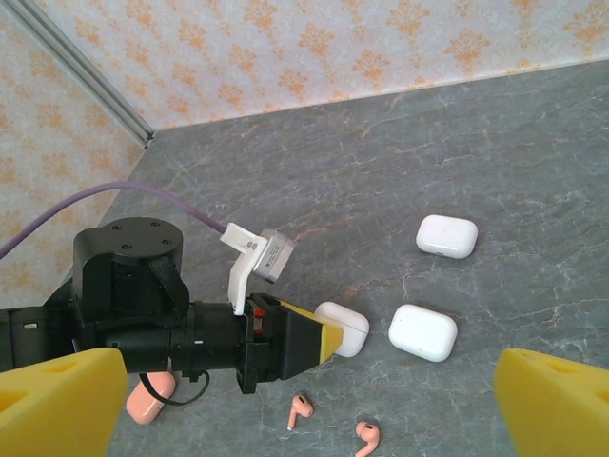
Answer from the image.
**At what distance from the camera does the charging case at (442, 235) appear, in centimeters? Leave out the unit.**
39.2

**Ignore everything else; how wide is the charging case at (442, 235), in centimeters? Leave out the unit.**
5.7

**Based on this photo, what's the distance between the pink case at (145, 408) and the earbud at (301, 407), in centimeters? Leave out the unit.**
19.1

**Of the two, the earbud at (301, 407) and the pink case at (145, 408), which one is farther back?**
pink case

